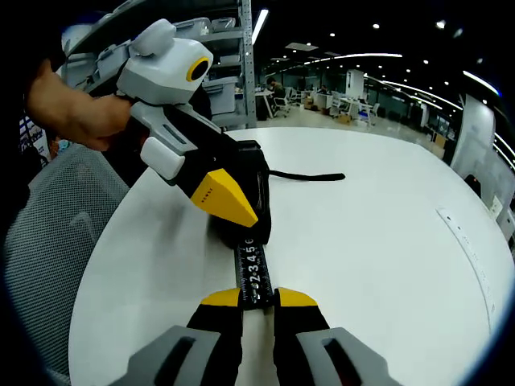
For my lab report, what is the width of the tape measure located at (253, 277) (m)?
0.024 metres
